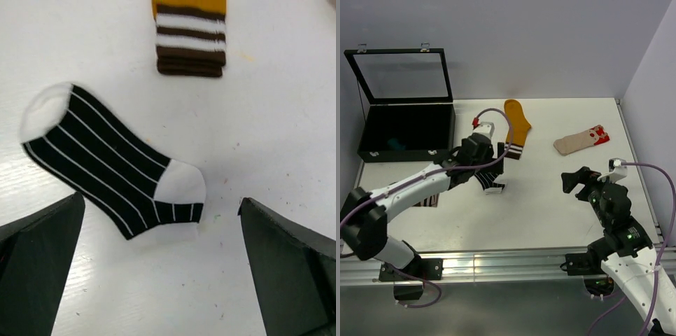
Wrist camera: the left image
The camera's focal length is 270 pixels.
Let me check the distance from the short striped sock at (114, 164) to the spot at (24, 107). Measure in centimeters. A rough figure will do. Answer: around 10 centimeters
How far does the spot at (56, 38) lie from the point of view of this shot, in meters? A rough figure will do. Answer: around 0.27 meters
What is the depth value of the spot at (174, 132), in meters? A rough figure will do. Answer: around 0.28 meters
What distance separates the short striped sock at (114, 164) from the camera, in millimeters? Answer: around 267 millimeters
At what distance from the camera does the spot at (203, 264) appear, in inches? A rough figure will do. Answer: around 11 inches
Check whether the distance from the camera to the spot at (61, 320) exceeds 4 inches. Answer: yes
